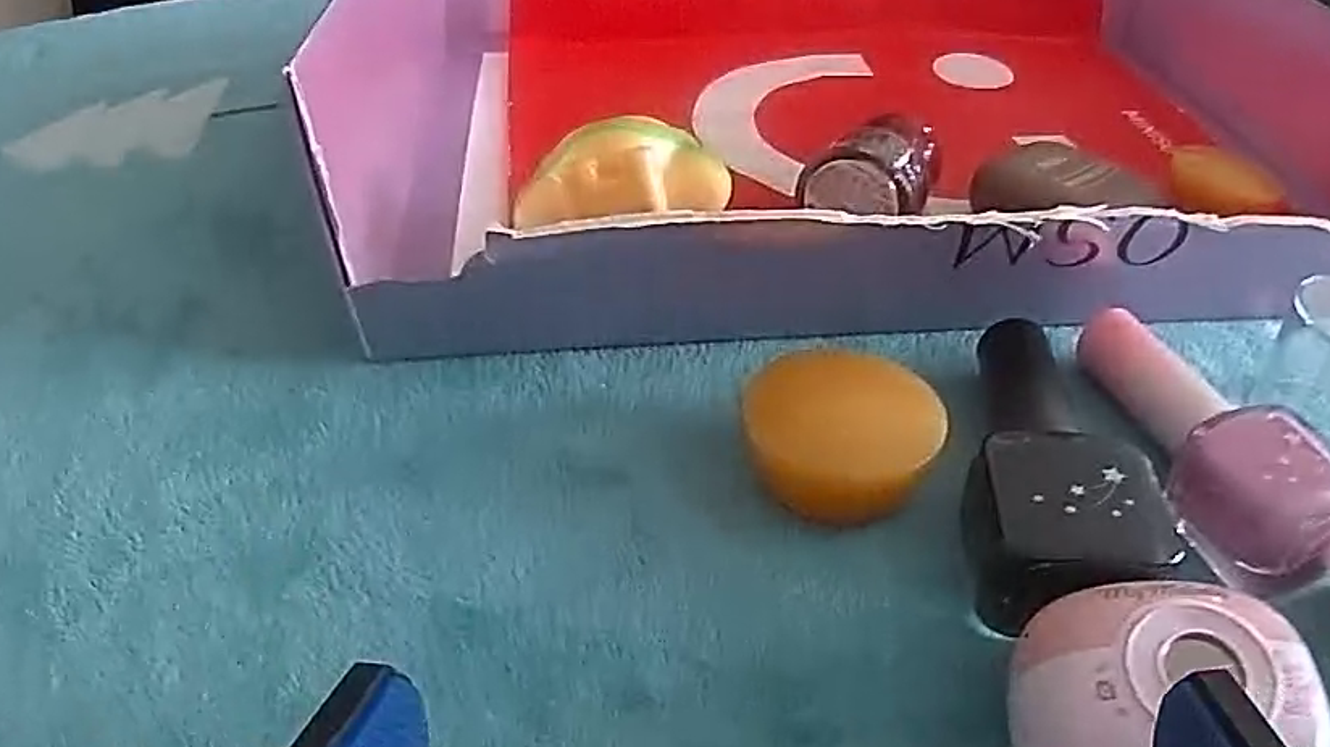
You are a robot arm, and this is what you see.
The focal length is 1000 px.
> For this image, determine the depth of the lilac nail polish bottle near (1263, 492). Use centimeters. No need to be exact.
approx. 17 cm
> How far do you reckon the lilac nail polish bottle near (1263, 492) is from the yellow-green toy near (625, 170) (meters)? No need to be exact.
approx. 0.14 m
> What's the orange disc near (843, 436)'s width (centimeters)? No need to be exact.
approx. 4 cm
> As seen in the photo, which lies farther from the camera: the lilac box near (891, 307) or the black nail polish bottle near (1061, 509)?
the lilac box
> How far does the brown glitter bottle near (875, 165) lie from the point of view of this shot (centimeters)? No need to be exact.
approx. 23 cm
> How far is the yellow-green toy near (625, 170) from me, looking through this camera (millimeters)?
approx. 201 mm
